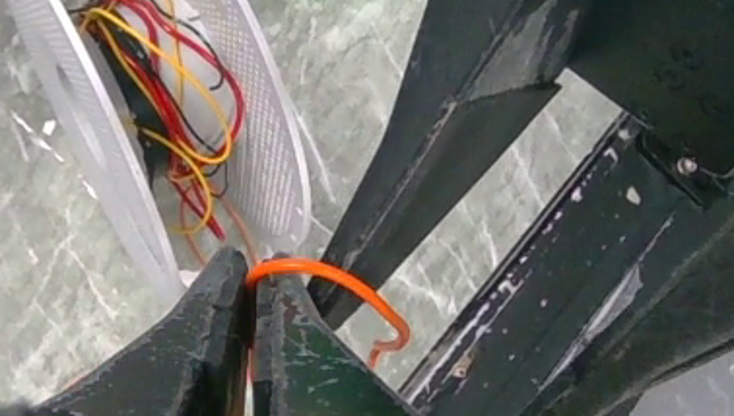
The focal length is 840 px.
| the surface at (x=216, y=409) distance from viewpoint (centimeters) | 7.9 |
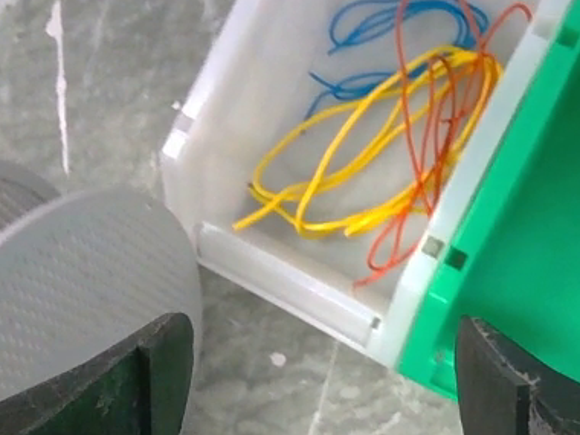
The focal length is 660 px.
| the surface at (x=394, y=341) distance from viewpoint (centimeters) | 27.3 |
